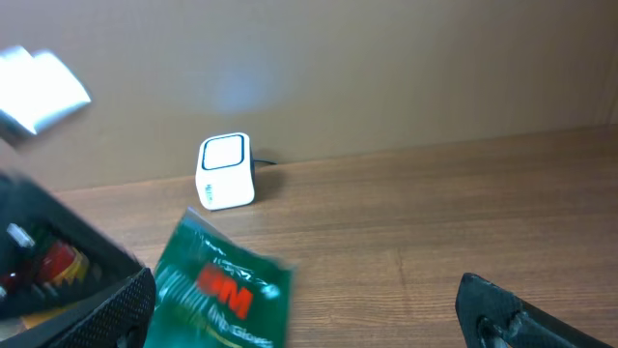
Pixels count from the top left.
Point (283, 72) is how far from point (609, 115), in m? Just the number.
0.605

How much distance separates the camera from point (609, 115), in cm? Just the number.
57.3

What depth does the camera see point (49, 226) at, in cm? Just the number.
14.1

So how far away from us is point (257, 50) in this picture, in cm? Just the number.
54.8

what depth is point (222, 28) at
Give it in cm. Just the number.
53.4

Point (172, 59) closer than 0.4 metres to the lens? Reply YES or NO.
NO

